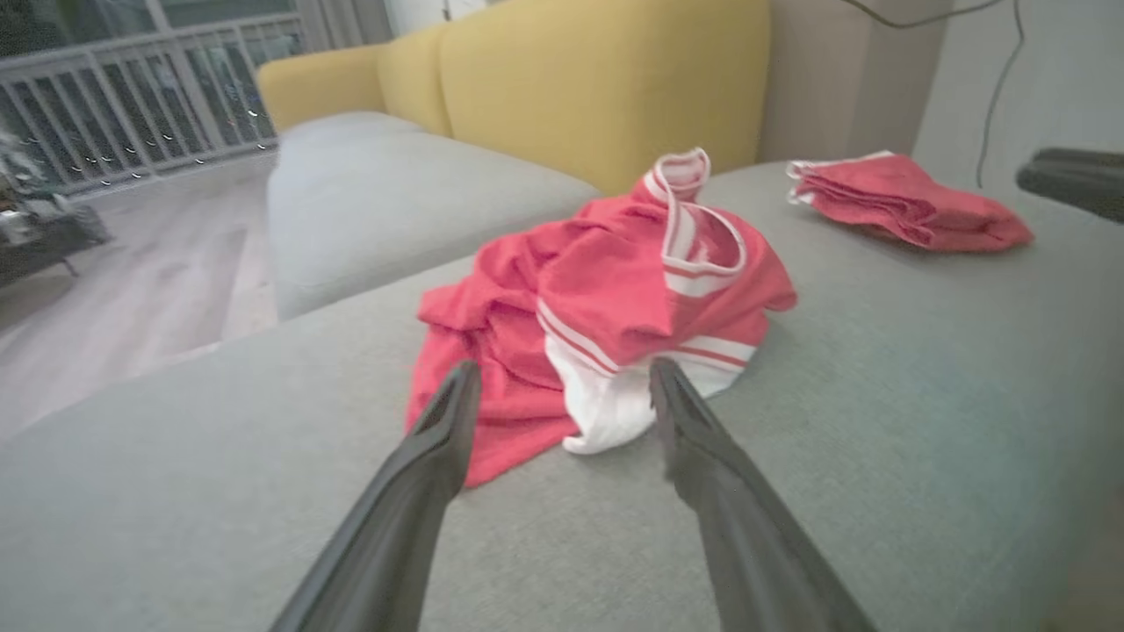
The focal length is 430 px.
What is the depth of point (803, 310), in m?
0.32
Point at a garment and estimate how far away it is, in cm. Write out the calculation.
Position in the image: (637, 282)
Opposite edges: (537, 227), (639, 434)
Size in pixels = √((639 - 537)² + (434 - 227)²) = 231 px
Real size ≈ 14.3 cm
Depth = focal length × real size / size in pixels = 430 × 14.3 / 231 = 26.6 cm
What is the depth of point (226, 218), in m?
2.25
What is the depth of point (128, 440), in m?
0.29
